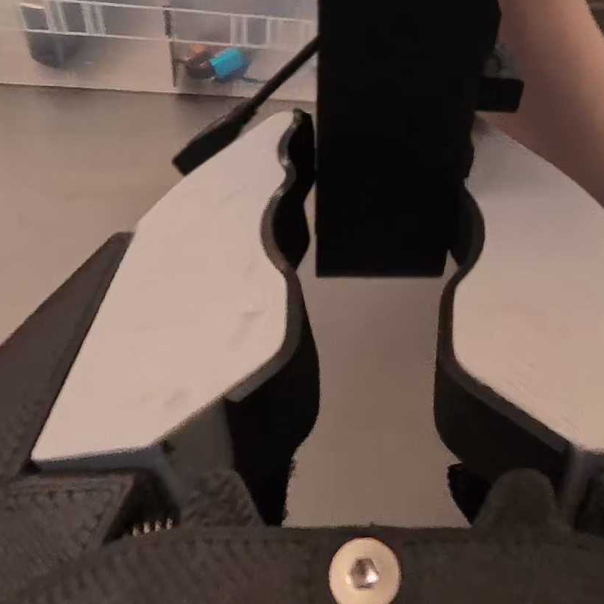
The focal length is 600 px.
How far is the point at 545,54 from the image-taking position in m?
0.25

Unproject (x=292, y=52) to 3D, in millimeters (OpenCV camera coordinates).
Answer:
(-8, -181, 404)

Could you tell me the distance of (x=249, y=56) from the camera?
40.6cm

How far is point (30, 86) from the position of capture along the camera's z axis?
1.420 ft

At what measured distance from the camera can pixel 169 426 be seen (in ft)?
0.24

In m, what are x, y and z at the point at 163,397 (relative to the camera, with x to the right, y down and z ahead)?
(-0.015, 0.009, 0.076)

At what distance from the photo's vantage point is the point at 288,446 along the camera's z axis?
8.5cm

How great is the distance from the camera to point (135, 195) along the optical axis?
0.39 meters

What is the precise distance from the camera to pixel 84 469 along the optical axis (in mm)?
72

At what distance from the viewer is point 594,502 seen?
64mm

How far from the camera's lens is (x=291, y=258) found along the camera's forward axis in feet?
0.35

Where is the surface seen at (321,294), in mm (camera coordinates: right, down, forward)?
(13, -9, 359)
